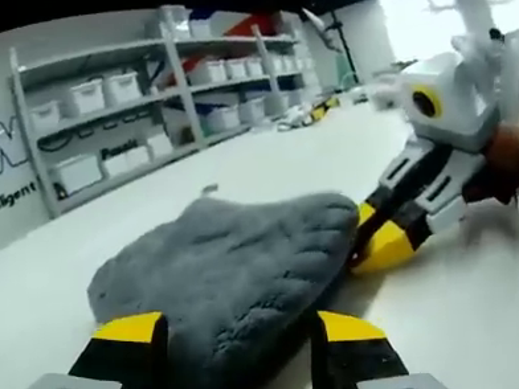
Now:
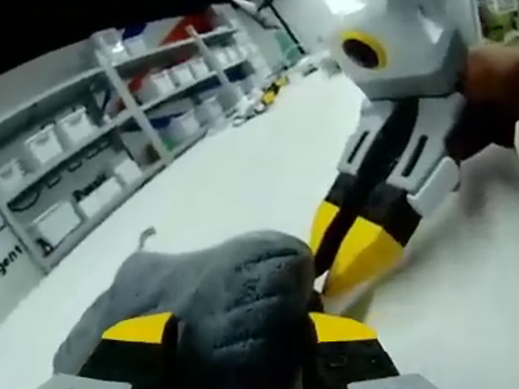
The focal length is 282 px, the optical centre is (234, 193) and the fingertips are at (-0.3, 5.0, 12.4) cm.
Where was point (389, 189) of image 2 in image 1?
[415, 207]
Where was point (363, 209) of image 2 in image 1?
[393, 216]
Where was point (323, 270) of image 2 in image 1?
[359, 245]
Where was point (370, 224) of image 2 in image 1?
[396, 227]
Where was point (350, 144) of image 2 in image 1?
[391, 166]
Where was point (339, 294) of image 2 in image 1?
[364, 269]
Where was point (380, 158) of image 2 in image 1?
[413, 182]
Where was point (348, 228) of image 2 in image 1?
[380, 226]
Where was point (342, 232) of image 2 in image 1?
[374, 227]
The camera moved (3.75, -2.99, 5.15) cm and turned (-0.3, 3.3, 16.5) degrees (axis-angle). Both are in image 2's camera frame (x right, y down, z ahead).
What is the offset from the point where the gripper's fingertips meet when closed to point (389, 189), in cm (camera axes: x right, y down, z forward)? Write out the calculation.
Same point in image 1: (415, 207)
Lens distortion: too large to triangulate
Depth ≈ 13.0 cm
Right of the camera ≈ 8.1 cm
Down from the camera ≈ -0.2 cm
Offset = (right, down, depth) - fingertips = (8.1, -0.2, 13.0) - (-0.3, 5.0, 12.4) = (8.4, -5.2, 0.6) cm
Between the fingers? no
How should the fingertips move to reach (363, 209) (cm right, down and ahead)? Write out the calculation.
Same point in image 1: (393, 216)
Lens distortion: too large to triangulate
Depth ≈ 14.1 cm
Right of the camera ≈ 7.0 cm
Down from the camera ≈ 0.9 cm
Offset = (right, down, depth) - fingertips = (7.0, 0.9, 14.1) - (-0.3, 5.0, 12.4) = (7.3, -4.1, 1.7) cm
Between the fingers? no
